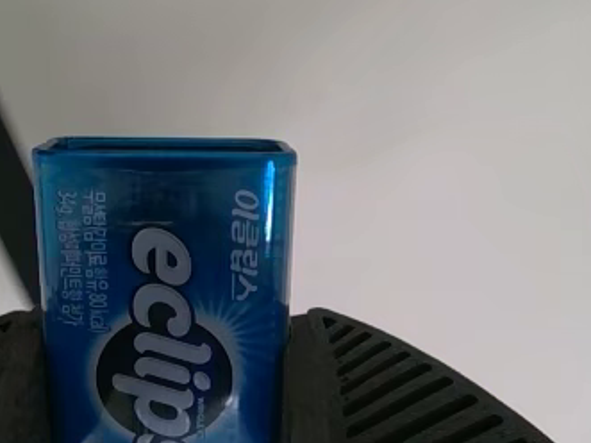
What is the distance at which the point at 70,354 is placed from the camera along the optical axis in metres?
0.102

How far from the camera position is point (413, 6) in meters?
0.209

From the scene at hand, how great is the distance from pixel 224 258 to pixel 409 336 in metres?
0.127

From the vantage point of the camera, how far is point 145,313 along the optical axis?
0.102m

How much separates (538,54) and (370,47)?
0.049m

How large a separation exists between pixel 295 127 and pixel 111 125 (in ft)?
0.175

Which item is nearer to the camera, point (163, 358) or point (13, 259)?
point (163, 358)

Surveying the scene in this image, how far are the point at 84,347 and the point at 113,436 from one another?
15mm

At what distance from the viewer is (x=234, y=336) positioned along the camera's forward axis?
10.4 cm

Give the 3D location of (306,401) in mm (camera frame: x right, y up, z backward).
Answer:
(1, -24, -92)

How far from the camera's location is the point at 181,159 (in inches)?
3.89

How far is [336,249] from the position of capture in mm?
212

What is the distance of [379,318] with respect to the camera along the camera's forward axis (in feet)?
0.708

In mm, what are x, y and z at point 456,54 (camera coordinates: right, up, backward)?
(45, 47, -212)

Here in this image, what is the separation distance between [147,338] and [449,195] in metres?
0.133

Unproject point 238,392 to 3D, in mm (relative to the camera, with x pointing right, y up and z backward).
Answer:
(-9, -26, -106)

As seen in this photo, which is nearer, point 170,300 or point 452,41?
point 170,300

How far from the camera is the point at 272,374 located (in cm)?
10.6

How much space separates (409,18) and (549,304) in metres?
0.095

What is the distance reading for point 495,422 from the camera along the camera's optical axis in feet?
0.287

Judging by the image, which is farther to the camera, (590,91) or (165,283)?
(590,91)
